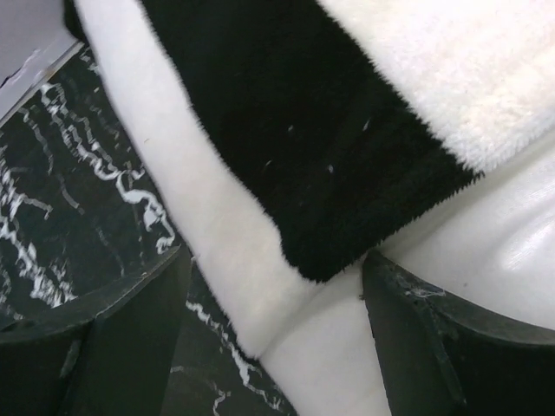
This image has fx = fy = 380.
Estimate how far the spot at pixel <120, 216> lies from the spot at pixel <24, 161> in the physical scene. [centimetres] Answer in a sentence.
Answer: The spot at pixel <24, 161> and the spot at pixel <120, 216> sit about 13.3 cm from each other.
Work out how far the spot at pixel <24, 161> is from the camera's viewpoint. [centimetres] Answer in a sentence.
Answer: The camera sees the spot at pixel <24, 161> at a depth of 39.2 cm.
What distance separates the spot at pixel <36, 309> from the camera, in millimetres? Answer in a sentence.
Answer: Along the camera's viewing axis, the spot at pixel <36, 309> is 367 mm out.
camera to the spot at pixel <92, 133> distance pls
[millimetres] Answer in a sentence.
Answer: Looking through the camera, the spot at pixel <92, 133> is about 375 mm away.
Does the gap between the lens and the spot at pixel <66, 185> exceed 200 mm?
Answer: yep
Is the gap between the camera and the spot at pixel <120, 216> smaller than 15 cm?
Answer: nope
